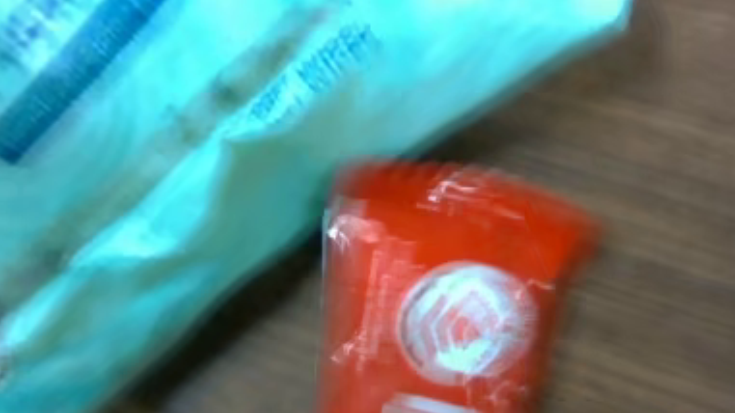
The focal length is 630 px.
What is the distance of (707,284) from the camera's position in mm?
86

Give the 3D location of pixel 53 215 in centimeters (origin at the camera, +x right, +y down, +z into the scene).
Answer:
(-4.2, 0.1, 8.6)

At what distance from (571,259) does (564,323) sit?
0.011 metres

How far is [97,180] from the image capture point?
3.31 inches

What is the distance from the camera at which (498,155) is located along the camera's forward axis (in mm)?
95

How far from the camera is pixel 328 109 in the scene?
0.075 meters

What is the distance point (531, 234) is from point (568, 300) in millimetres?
15

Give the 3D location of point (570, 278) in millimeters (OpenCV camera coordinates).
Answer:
(30, 11, 91)

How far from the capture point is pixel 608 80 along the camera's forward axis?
9.0 cm

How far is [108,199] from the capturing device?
8.5 centimetres

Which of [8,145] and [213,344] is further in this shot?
[213,344]

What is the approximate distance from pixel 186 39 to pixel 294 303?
0.159ft

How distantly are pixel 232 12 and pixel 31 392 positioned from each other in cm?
6.6

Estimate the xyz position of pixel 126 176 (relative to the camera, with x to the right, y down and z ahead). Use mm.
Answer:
(-31, -4, 83)

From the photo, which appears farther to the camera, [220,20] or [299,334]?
[299,334]

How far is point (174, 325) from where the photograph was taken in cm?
9.4

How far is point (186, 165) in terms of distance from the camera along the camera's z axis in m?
0.081

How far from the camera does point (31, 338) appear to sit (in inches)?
3.59

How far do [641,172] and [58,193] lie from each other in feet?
0.264

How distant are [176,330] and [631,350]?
6.8 cm
